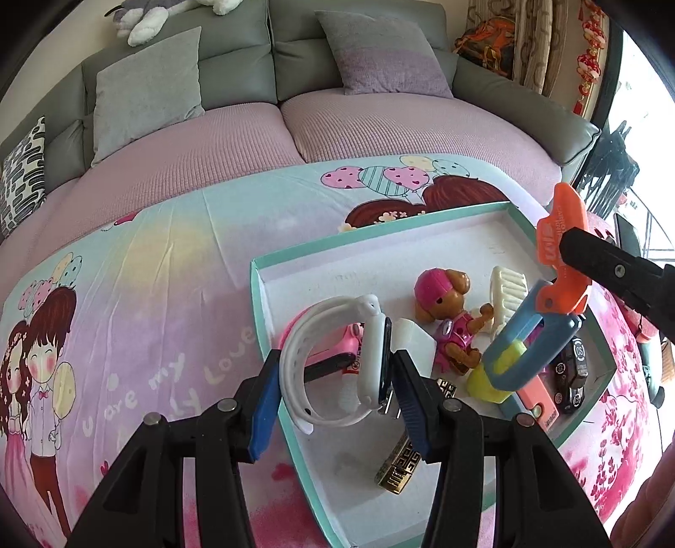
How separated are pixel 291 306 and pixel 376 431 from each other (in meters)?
0.115

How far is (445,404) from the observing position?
76 mm

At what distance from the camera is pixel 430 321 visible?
0.608 feet

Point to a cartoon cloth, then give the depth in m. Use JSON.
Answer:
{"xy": [147, 295], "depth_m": 0.213}

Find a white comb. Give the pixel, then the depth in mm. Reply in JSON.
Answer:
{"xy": [508, 291], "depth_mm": 157}

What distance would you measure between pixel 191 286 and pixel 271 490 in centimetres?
18.9

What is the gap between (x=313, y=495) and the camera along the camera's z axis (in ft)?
0.378

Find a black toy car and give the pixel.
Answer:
(570, 375)

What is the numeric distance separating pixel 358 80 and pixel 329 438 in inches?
32.38

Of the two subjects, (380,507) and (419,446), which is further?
(380,507)

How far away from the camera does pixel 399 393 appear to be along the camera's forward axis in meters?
0.100

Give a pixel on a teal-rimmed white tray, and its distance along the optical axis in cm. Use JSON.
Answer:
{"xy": [253, 287], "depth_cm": 18.5}

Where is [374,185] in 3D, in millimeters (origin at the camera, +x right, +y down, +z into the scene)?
(47, -130, 300)

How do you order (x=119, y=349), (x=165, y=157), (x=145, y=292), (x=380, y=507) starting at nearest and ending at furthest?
1. (x=380, y=507)
2. (x=119, y=349)
3. (x=145, y=292)
4. (x=165, y=157)

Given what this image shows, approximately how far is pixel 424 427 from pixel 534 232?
27.0 centimetres

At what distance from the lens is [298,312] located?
0.203 m

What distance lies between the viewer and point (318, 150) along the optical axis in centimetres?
42.1

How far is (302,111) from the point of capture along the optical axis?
56.3 cm

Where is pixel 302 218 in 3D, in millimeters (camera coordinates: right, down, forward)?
(-36, -77, 266)

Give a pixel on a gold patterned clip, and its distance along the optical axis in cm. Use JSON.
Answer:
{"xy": [399, 468], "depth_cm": 12.4}

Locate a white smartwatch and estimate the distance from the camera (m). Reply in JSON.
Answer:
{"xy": [338, 363], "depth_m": 0.153}

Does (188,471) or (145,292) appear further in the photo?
(145,292)

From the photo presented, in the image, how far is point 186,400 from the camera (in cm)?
16.4
